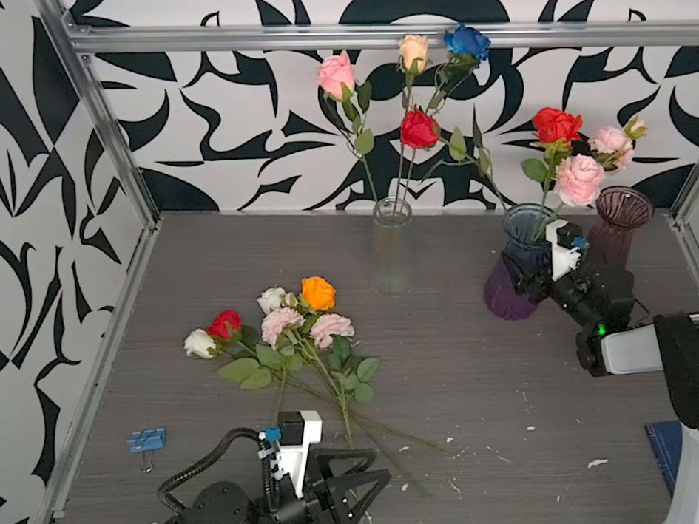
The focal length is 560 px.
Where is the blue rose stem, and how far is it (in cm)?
(465, 45), 86.6 cm
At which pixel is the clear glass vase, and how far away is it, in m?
(391, 246), 1.039 m
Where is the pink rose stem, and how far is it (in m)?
(335, 76), 0.794 m
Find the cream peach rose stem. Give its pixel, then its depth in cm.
(413, 49), 87.2 cm
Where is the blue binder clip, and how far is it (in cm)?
(143, 441), 87.5 cm
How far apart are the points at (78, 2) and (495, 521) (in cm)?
106.8
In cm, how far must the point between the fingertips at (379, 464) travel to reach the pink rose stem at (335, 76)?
53.0
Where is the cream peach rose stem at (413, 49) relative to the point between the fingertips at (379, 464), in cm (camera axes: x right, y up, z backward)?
4.8, 58.6, -17.3
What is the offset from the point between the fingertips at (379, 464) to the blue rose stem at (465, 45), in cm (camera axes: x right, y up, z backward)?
12.9, 59.0, -16.7
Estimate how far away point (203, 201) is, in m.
1.272
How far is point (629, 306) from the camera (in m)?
0.792
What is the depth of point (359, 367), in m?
0.962
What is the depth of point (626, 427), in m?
0.924
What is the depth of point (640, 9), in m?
0.946
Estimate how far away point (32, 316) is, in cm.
88.8
